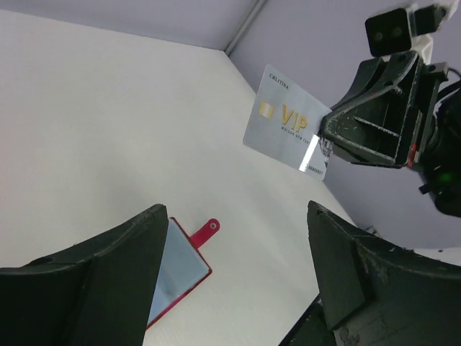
Question: The silvery VIP credit card @ (x=285, y=118) within 10 centimeters of the fingers' ends? Return a boolean.
Answer: True

